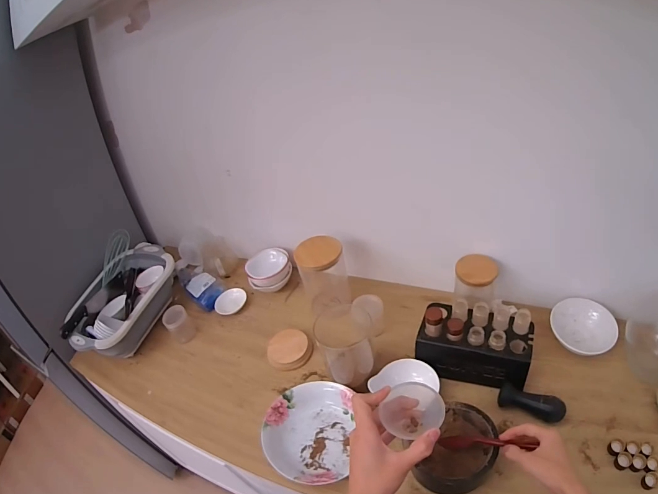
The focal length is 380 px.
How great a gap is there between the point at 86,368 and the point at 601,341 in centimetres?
128.6

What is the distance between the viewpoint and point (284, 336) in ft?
2.615

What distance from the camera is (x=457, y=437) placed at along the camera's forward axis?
0.494 meters

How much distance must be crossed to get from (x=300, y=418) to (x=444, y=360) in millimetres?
289

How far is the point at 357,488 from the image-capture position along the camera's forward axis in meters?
0.340

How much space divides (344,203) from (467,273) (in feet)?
1.046

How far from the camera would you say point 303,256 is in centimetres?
78.4

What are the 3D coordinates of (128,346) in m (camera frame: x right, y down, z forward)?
(-0.525, 0.229, 0.859)

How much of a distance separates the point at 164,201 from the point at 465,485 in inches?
38.75

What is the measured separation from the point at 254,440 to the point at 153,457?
933 millimetres

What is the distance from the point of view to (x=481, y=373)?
618mm

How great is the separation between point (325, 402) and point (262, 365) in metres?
0.185

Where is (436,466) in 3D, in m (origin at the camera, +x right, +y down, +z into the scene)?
(0.140, 0.311, 0.461)

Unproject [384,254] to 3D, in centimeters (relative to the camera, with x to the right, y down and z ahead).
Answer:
(12.5, 1.7, 85.6)

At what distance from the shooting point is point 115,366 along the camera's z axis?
87.2 cm

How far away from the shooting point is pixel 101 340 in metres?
0.772

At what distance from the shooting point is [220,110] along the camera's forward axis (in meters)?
0.842

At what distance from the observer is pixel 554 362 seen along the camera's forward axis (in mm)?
634
